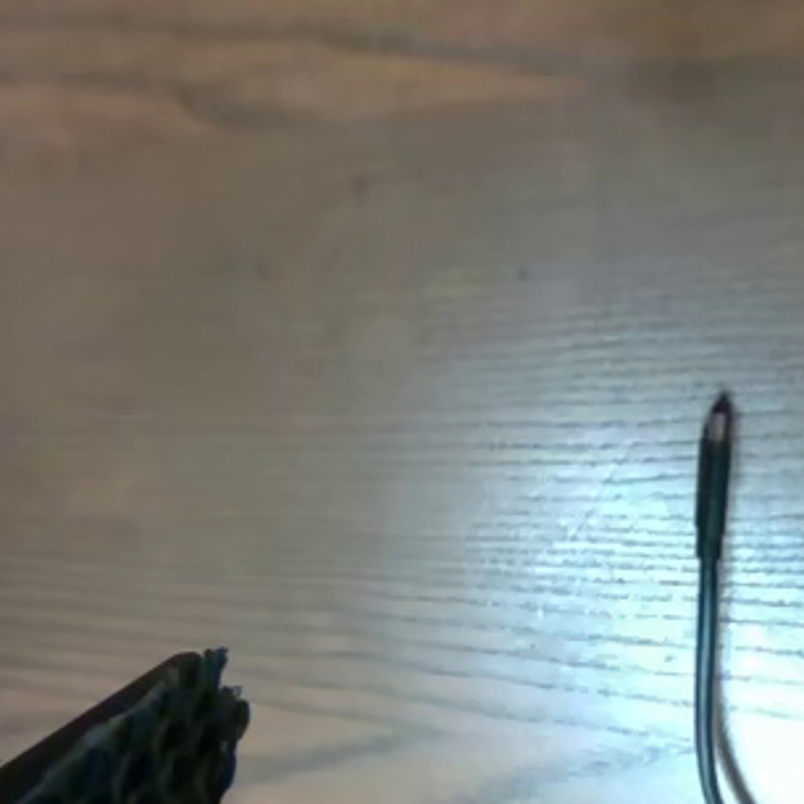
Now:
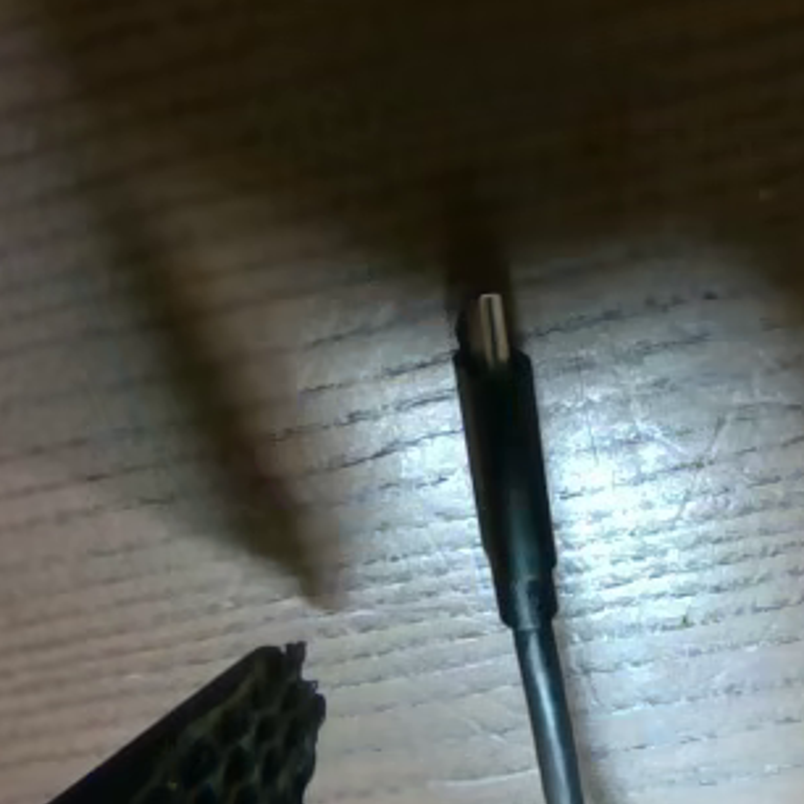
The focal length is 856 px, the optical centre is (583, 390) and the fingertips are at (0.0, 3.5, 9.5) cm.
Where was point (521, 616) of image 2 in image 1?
[705, 578]
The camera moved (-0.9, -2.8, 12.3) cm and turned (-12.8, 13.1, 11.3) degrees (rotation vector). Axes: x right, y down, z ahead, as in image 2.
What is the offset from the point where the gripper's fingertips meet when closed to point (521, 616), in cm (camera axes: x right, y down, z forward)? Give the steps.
Same point in image 1: (705, 578)
Lens distortion: small
With the camera's turn undone = (705, 578) rotated by (12.8, -13.1, -11.3) degrees = (523, 376)
Shift in y = 376 - 616 = -240 px
Pixels from centre = 376 - 390 = -14 px
Depth = (focal length × move down - pixels from centre × move ahead) / shift = (856 × (-2.8) - (-14) × 12.3) / (-240) = (-2396.8 - (-172.2)) / (-240) = -2224.6 / (-240) = 9.3 cm
Right of the camera = (x - centre x) × depth / focal length = (521 - 583) × 9.3 / 856 = -0.7 cm
Down from the camera = (y - centre y) × depth / focal length = (616 - 390) × 9.3 / 856 = 2.5 cm
Offset = (right, down, depth) - fingertips = (-0.7, 2.5, 9.3) - (0.0, 3.5, 9.5) = (-0.7, -1.0, -0.2) cm
Between the fingers? maybe
